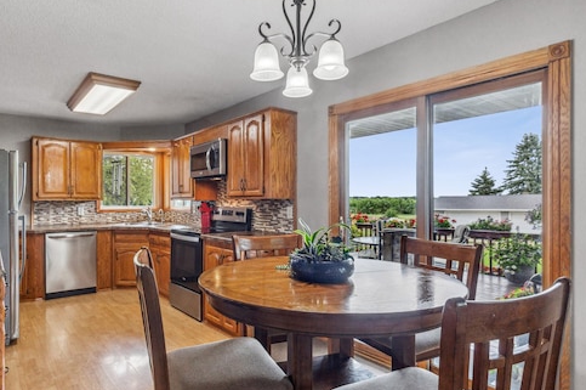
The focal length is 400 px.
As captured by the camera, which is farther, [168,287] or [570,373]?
[168,287]

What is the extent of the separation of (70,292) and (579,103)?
17.6ft

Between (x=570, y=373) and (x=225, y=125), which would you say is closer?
(x=570, y=373)

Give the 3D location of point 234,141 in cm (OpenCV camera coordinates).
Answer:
(-62, -57, 422)

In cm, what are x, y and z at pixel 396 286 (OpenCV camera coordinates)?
(42, 37, 170)

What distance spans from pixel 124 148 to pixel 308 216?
3.49 metres

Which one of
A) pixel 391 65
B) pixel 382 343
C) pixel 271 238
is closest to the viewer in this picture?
pixel 382 343

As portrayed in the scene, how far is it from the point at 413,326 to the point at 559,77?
1709 millimetres

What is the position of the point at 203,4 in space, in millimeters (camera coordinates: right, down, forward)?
(-536, -1134, 2344)

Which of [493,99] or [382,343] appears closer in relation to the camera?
[382,343]

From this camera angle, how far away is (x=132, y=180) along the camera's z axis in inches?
245

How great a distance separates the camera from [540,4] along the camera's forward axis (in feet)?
7.58

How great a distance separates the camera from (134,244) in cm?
531

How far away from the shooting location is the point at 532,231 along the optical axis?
2.51m

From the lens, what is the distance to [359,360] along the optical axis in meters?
3.23

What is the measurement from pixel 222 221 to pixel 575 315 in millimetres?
3423

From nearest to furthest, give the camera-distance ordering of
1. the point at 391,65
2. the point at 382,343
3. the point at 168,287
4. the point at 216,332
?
the point at 382,343, the point at 391,65, the point at 216,332, the point at 168,287

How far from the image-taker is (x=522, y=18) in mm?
2384

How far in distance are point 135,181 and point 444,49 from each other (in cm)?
501

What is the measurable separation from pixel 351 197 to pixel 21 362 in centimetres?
291

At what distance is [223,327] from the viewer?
12.2ft

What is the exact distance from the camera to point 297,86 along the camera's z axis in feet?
6.74

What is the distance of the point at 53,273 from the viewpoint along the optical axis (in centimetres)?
481
